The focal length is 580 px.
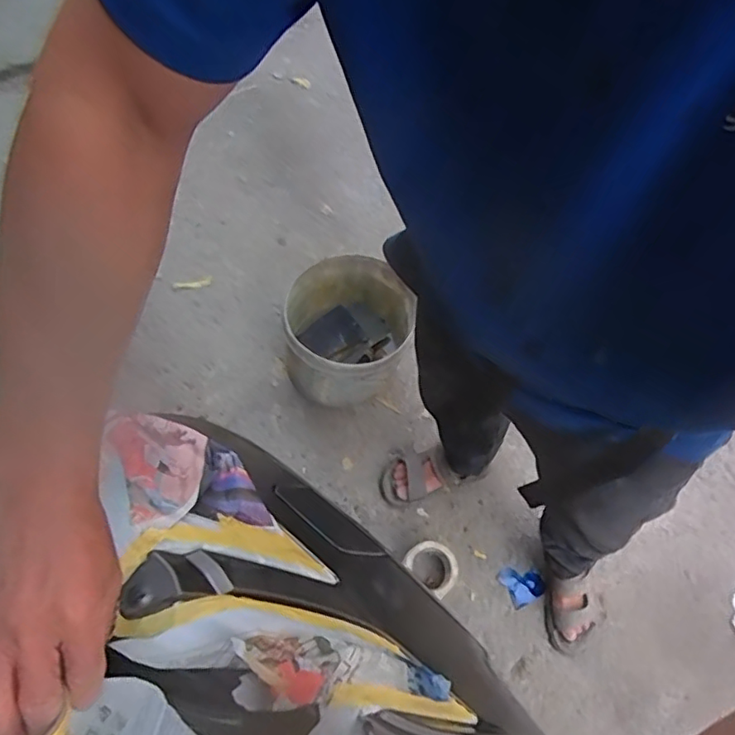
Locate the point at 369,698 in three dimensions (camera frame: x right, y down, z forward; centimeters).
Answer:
(0.2, 25.3, 44.1)

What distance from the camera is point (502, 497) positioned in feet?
4.155

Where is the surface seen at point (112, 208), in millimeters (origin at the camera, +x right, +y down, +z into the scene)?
(-138, -86, 313)

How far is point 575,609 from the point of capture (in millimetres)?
1124

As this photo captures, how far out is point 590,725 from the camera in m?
1.096

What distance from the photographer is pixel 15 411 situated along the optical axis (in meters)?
0.326

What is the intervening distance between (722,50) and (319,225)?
4.688 ft

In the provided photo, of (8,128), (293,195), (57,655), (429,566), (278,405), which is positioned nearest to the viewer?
(57,655)

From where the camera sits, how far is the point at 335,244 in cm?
155.1

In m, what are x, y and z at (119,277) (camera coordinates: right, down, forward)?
(-0.144, -0.052, 0.333)

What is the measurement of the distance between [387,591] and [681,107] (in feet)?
1.766

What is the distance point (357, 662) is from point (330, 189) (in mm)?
1379

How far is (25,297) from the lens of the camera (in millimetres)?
306

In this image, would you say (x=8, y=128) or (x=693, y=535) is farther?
(x=8, y=128)

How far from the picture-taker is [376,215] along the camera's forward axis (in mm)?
1613

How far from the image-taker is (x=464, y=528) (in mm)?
1216

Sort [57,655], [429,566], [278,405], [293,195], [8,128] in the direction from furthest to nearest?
[8,128] → [293,195] → [278,405] → [429,566] → [57,655]

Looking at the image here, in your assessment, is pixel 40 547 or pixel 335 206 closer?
pixel 40 547

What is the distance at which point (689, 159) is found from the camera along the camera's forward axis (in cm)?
22.1

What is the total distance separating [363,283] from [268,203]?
1.355ft

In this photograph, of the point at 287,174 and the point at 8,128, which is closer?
the point at 287,174

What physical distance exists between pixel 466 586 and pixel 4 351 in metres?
1.035

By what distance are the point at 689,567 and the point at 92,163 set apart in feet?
4.451
